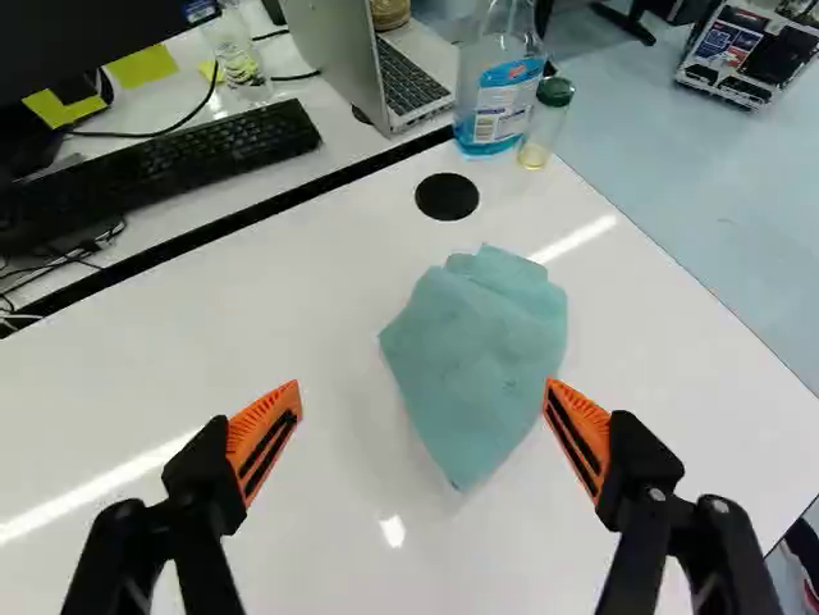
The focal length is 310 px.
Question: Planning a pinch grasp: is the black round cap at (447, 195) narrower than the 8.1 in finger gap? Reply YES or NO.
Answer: YES.

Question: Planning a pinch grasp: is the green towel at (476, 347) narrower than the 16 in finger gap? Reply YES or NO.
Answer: YES.

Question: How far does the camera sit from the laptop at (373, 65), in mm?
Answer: I'd say 377 mm.

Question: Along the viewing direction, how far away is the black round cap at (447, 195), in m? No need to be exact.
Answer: About 0.43 m from the camera.

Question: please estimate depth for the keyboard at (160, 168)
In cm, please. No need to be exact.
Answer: Estimated at 41 cm.

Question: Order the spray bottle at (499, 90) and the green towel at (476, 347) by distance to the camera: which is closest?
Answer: The nearer one is the green towel.

